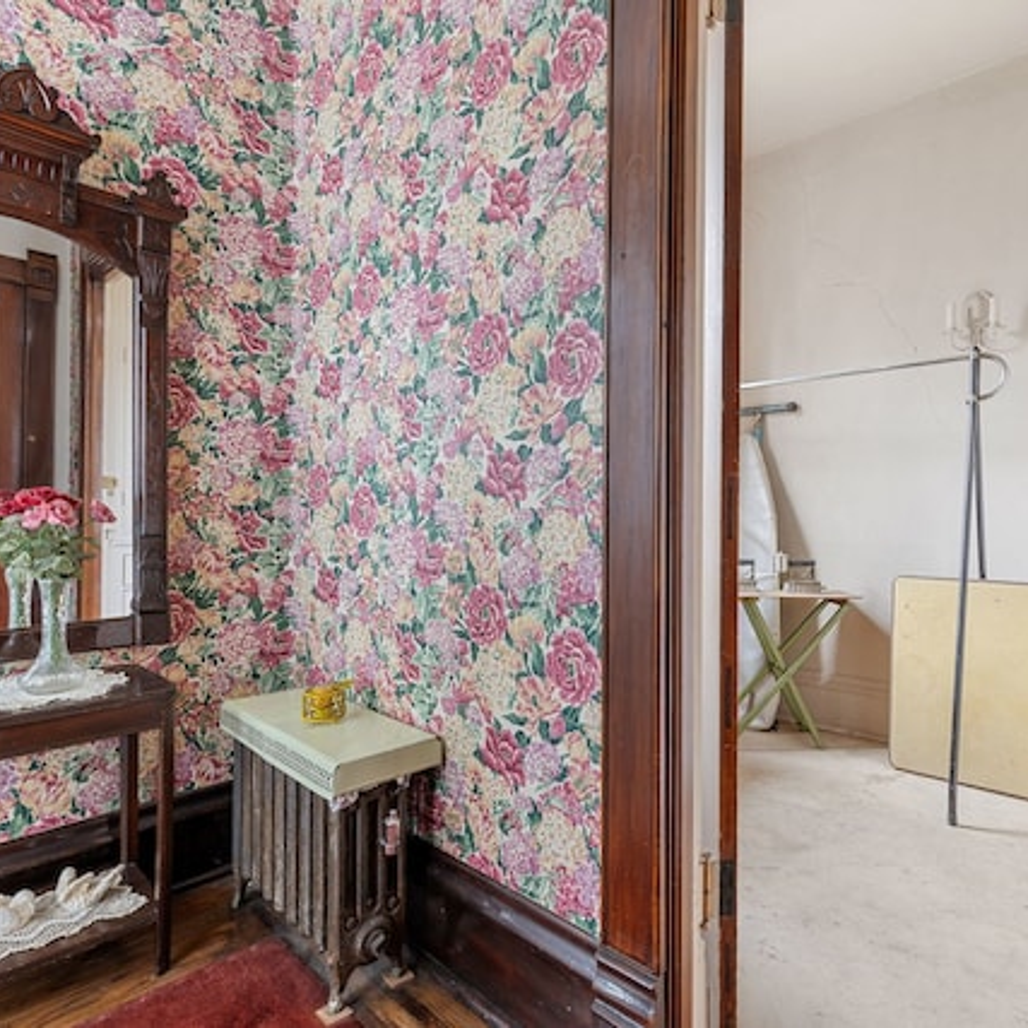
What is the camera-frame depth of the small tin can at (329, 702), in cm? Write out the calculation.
Edge pixels: (301, 702), (349, 702)
Actual span across the view ≈ 12.3 cm
Span in the image = 349 - 301 = 48 px
Focal length ≈ 720 px
Depth = focal length · actual span / span in the image = 720 · 12.3 / 48 = 184.5 cm
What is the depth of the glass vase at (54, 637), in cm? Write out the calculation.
Edge pixels: (51, 577), (51, 694)
Actual span across the view ≈ 28.0 cm
Span in the image = 694 - 577 = 117 px
Depth = focal length · actual span / span in the image = 720 · 28.0 / 117 = 172.3 cm
